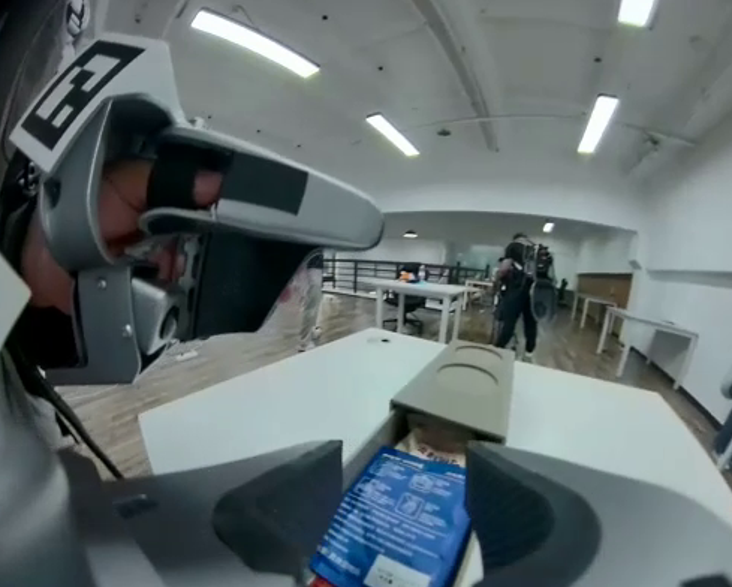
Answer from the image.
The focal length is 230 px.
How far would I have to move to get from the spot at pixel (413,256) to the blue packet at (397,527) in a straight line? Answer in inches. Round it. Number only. 245
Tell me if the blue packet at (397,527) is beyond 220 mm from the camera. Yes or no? No.
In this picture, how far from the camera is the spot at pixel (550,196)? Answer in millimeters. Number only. 3139
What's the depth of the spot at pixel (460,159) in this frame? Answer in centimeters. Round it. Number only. 400
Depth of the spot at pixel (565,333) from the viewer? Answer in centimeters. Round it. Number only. 316
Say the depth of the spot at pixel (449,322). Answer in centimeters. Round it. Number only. 363
